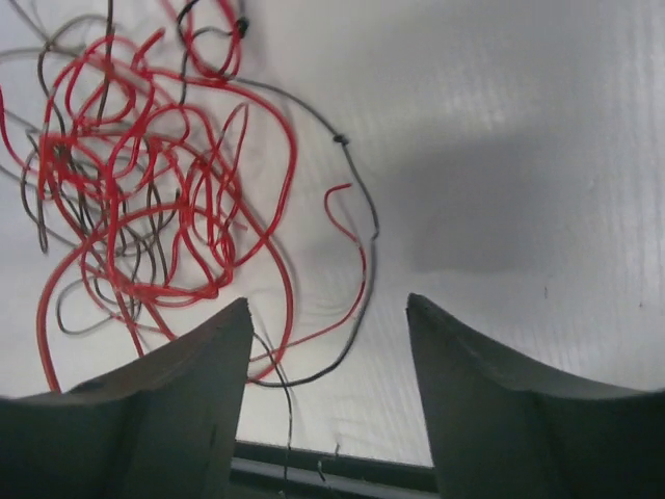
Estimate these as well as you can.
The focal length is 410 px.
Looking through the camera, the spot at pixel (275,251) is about 19 cm away.
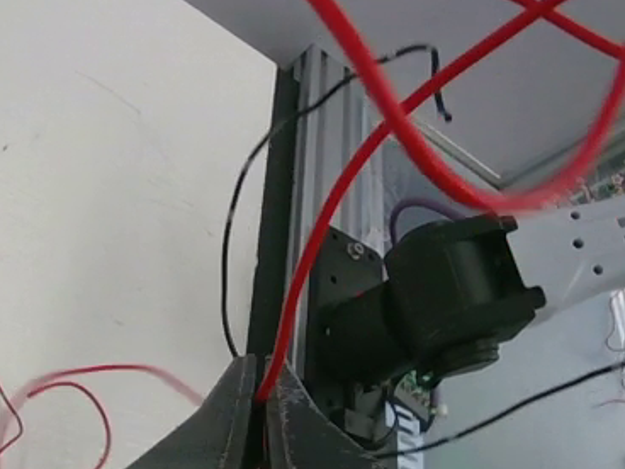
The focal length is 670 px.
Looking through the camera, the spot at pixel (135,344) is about 38 cm away.
